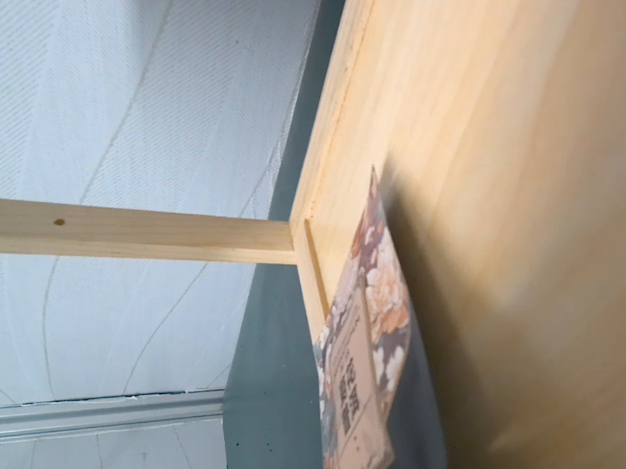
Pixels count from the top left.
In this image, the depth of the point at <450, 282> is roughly 96 mm.
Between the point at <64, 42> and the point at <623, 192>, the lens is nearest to the point at <623, 192>.
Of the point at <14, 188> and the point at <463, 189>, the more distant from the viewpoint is the point at <14, 188>.
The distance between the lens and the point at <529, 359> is 71 mm.
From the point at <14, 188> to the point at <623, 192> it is 415 mm.
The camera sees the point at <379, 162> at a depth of 138 mm.
